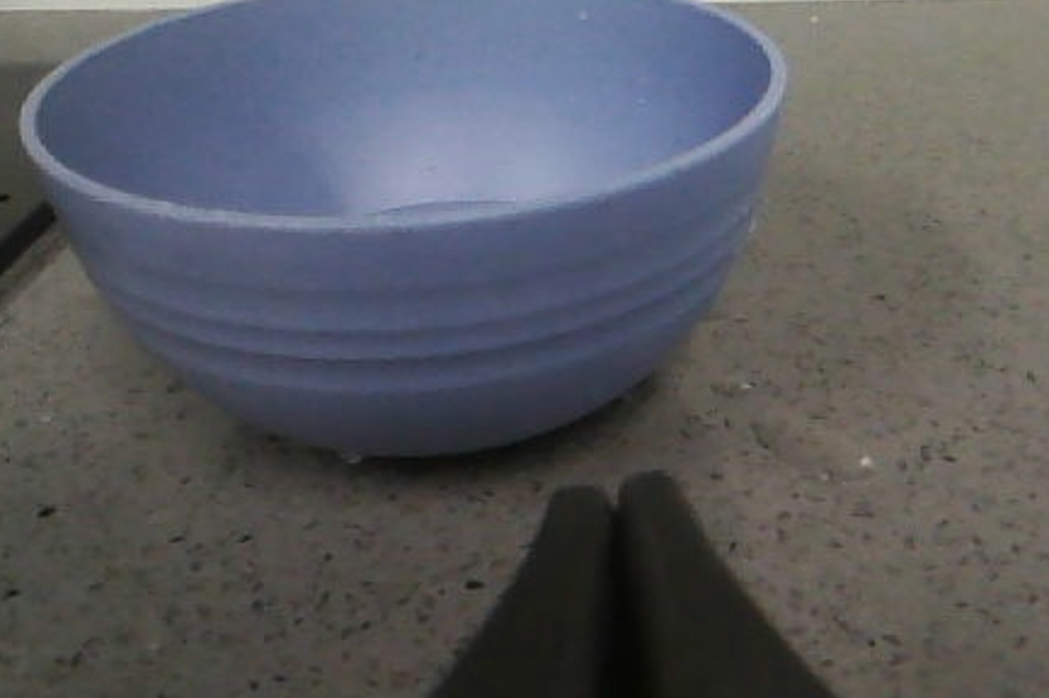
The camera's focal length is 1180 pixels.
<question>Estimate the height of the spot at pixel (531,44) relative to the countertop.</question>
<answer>around 6 centimetres</answer>
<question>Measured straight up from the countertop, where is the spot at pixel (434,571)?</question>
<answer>around 0 centimetres</answer>
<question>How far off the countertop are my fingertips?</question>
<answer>around 7 centimetres</answer>
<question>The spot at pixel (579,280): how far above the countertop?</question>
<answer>around 6 centimetres</answer>
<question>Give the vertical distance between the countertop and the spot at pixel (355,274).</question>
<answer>around 7 centimetres</answer>
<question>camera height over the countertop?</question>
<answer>around 15 centimetres</answer>
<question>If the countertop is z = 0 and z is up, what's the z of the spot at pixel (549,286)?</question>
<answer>around 6 centimetres</answer>
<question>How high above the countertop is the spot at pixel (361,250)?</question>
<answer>around 7 centimetres</answer>
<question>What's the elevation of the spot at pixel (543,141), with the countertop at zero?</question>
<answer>around 4 centimetres</answer>
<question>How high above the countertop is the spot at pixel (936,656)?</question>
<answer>around 0 centimetres</answer>
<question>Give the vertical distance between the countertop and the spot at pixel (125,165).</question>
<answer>around 5 centimetres</answer>
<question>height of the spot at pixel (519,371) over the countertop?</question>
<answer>around 4 centimetres</answer>
